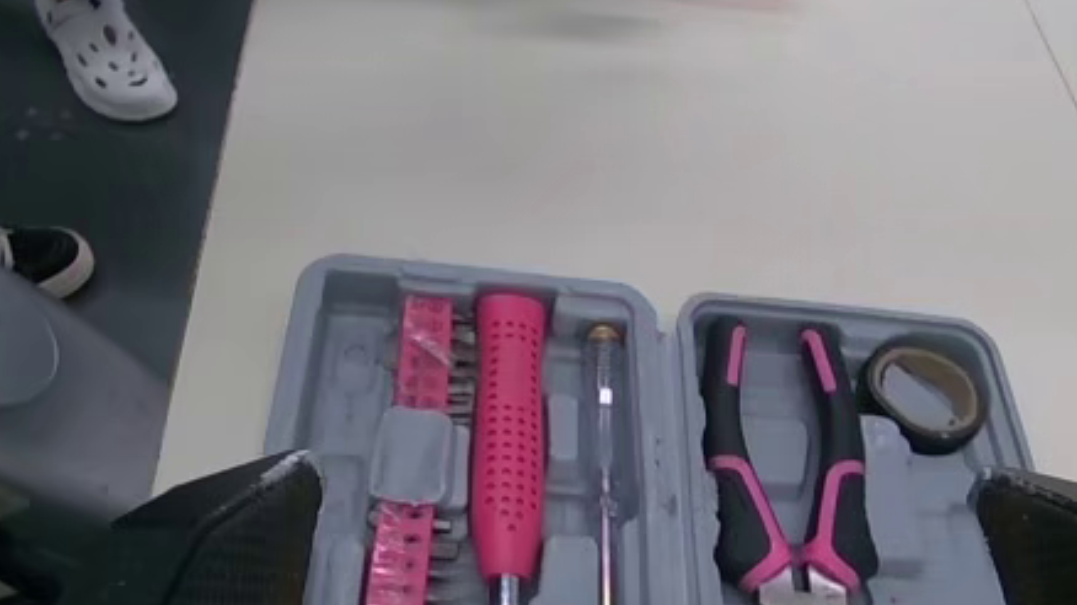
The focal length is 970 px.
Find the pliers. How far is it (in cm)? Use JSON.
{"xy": [802, 589], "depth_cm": 28.8}
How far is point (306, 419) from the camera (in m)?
0.298
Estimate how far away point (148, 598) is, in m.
0.066
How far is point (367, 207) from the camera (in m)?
0.368
